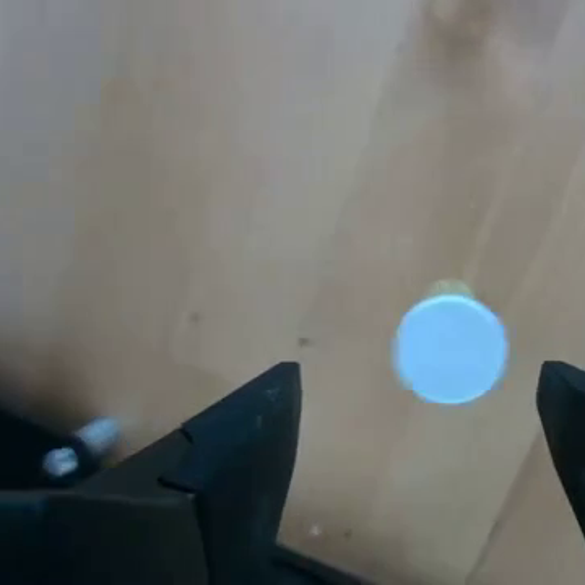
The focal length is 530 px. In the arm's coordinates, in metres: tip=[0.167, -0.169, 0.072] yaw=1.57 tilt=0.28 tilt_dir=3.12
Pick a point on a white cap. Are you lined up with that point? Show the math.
White cap: at (452, 384)
Spot straight below the gripper: (395, 341)
Gap right in the picture ≈ 0.009 m
Gap up in the picture ≈ -0.002 m
Picture right, in the arm's axes = (cos(yaw), sin(yaw)) = (cos(1.57), sin(1.57)) = (0.001, 1.000)
Picture up, in the arm's axes = (-sin(yaw), cos(yaw)) = (-1.000, 0.001)
Move = gap right × picture right + gap up × picture up = 0.009 × (0.001, 1.000) + (-0.002) × (-1.000, 0.001) = (0.002, 0.009) m
Goal = tip + move = (0.167, -0.169) + (0.002, 0.009) = (0.169, -0.160) m
Distance to move = √(0.002² + 0.009²) = 0.009 m
Lined up (within 0.02 m)? 0.009 < 0.02, so yes
